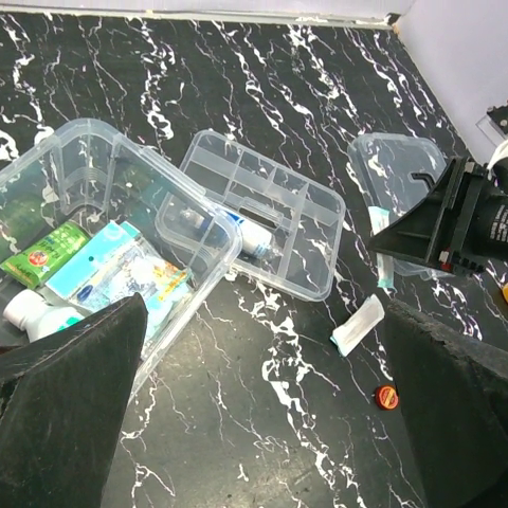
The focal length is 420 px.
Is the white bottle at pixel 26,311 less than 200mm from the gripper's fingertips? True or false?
false

